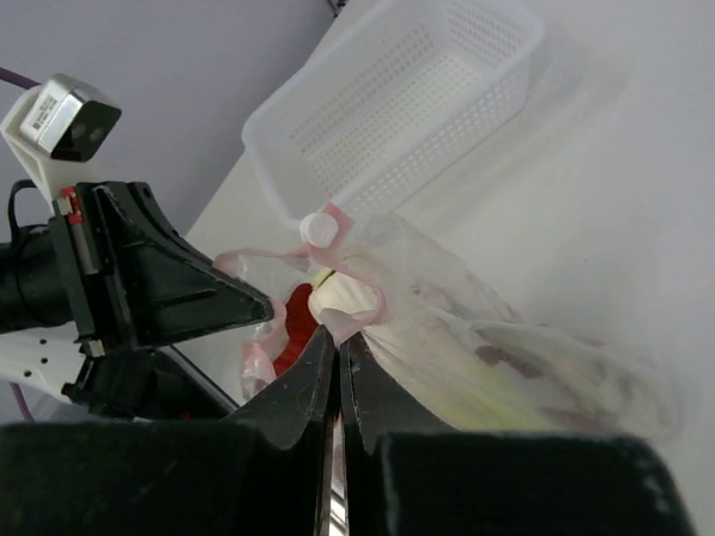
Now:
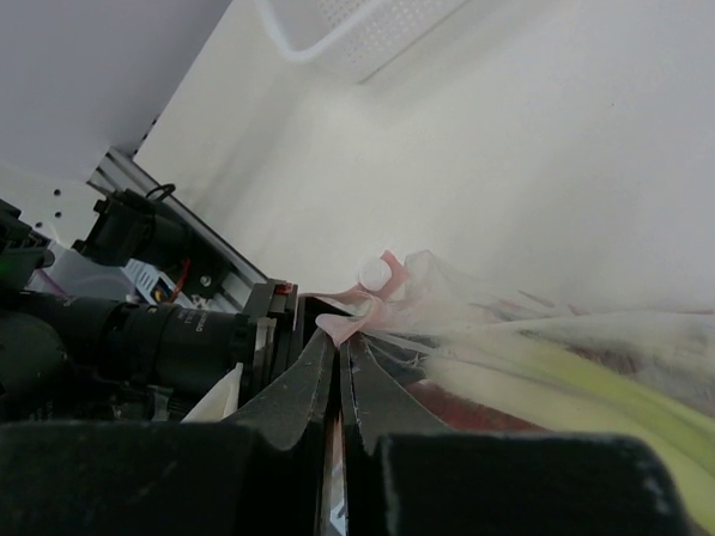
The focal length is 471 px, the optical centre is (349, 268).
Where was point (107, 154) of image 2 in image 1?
hidden
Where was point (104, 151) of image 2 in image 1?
hidden
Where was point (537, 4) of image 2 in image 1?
[506, 173]
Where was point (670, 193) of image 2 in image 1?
[652, 343]
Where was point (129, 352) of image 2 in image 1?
moved
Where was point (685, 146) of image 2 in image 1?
[658, 299]
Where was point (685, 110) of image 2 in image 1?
[651, 266]
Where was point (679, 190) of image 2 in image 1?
[661, 341]
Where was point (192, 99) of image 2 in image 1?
hidden
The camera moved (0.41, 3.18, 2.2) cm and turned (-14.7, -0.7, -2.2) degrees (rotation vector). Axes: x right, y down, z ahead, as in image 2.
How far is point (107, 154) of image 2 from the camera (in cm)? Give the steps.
Same point in image 1: hidden, so can't triangulate
Depth by eye ≈ 80.3 cm
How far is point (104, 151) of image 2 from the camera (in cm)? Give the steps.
Same point in image 1: hidden, so can't triangulate
Depth by eye ≈ 80.1 cm
